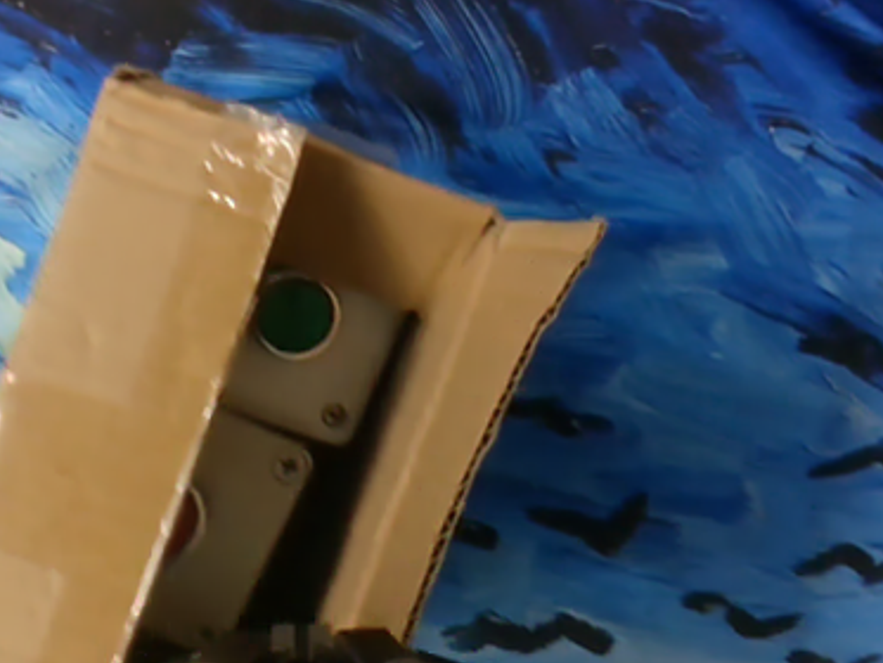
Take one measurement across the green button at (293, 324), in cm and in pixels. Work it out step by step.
True size ≈ 2.7 cm
Endpoints: (285, 356), (307, 277)
Size in the image = √((307 - 285)² + (356 - 277)²) = 82 px
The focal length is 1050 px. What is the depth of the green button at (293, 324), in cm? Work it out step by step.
Depth = focal length × true size / size in the image = 1050 × 2.7 / 82 = 34.6 cm
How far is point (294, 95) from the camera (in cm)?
41.5
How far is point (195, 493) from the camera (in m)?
0.325
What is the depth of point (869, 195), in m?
0.428
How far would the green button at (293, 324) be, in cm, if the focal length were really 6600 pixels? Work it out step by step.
Depth = focal length × true size / size in the image = 6600 × 2.7 / 82 = 217.3 cm
